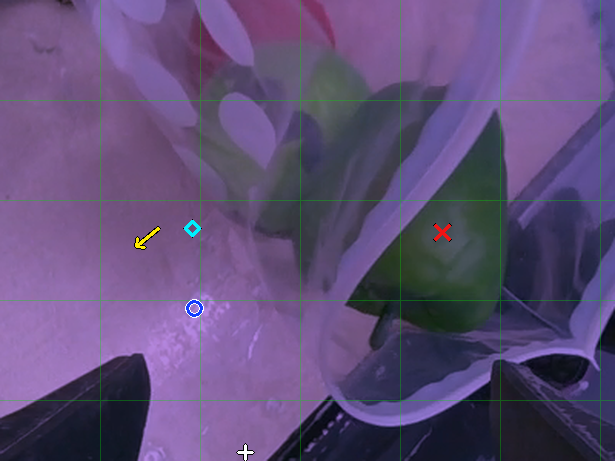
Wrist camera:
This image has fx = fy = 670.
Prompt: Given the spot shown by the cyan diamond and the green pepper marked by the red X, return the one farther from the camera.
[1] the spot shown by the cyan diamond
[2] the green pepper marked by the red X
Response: [1] the spot shown by the cyan diamond

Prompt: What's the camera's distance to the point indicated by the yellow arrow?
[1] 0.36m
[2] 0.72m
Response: [1] 0.36m

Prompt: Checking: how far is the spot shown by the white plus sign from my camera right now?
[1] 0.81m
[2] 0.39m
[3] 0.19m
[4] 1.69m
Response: [2] 0.39m

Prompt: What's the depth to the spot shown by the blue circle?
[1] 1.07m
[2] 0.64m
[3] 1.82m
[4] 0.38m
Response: [4] 0.38m

